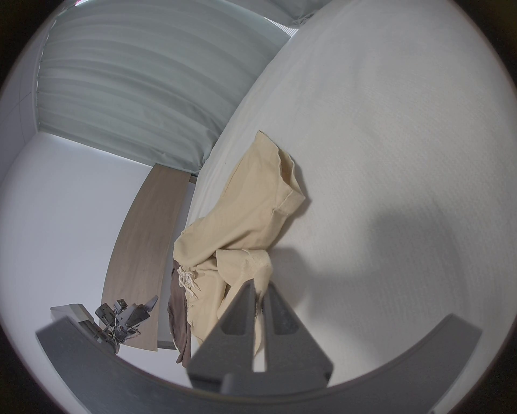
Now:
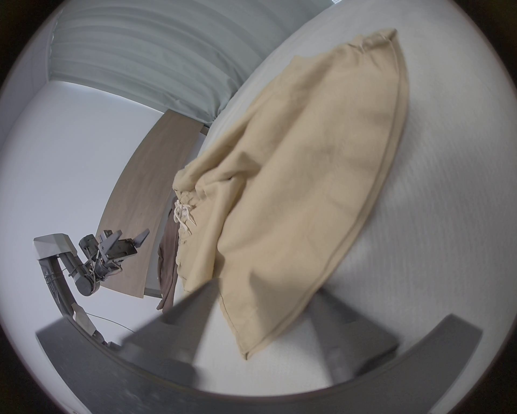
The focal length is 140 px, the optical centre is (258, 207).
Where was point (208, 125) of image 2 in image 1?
[195, 175]
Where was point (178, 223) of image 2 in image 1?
[183, 288]
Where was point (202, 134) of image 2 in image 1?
[190, 183]
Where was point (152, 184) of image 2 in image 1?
[150, 240]
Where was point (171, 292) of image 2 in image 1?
[188, 349]
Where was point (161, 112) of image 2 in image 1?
[150, 167]
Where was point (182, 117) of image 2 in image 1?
[170, 170]
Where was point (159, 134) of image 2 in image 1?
[150, 190]
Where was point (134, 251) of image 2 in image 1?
[147, 316]
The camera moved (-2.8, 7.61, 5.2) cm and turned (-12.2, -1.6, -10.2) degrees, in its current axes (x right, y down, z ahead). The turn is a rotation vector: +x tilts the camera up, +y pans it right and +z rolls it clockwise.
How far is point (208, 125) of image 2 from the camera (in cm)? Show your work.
In image 1: (195, 175)
Lens distortion: too large to triangulate
Estimated depth ≈ 121.2 cm
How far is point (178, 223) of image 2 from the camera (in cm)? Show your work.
In image 1: (183, 288)
Lens distortion: too large to triangulate
Estimated depth ≈ 36.5 cm
